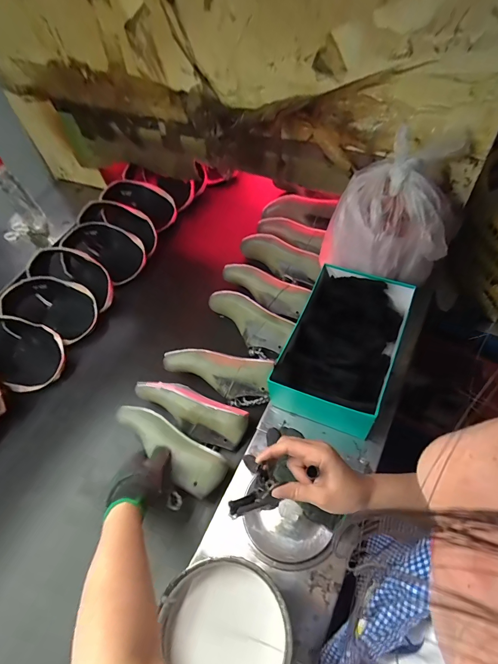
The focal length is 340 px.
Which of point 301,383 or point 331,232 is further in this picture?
point 331,232

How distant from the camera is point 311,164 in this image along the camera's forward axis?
0.75 meters

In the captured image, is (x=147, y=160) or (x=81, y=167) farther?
(x=81, y=167)

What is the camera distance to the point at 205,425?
63.7 centimetres

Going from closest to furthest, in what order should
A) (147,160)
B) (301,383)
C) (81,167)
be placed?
(301,383) → (147,160) → (81,167)

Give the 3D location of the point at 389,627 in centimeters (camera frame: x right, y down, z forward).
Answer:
(12.2, 25.6, 26.3)

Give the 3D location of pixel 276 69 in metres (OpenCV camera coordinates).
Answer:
(0.053, -0.465, 0.666)

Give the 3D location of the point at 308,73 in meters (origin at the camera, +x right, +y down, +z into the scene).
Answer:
(0.108, -0.441, 0.636)

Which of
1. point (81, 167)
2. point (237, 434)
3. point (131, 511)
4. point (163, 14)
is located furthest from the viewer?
point (81, 167)

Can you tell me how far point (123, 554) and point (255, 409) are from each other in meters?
0.37

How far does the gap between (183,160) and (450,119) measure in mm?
614

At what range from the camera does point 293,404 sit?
2.004ft

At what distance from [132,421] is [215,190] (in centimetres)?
79.9

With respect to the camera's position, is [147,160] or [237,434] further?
[147,160]

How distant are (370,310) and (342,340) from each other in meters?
0.09

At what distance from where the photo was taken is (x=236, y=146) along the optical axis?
2.483ft

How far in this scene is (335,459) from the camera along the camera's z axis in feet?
1.21

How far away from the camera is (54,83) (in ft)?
3.07

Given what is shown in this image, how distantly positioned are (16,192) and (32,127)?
0.711ft

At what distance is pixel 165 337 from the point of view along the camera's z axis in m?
0.82

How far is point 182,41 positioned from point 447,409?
118.3 cm

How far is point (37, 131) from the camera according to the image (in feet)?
3.61

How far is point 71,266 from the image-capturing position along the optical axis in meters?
0.98
